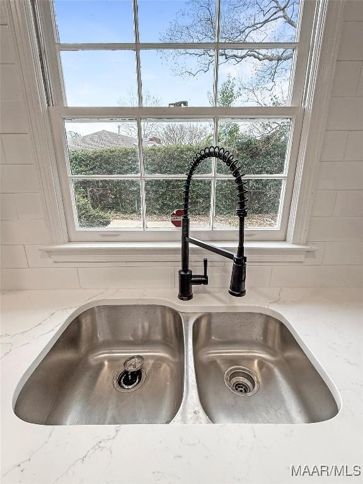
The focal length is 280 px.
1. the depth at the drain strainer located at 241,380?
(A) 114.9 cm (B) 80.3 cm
(B) 80.3 cm
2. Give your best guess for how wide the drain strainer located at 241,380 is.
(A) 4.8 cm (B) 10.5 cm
(B) 10.5 cm
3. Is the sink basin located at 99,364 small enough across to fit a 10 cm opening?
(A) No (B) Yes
(A) No
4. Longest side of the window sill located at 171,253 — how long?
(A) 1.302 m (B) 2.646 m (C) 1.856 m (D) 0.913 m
(D) 0.913 m
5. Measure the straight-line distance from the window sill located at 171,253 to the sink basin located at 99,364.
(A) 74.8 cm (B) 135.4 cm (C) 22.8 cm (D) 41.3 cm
(D) 41.3 cm
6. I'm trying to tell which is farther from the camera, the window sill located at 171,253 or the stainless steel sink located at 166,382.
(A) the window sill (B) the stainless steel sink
(A) the window sill
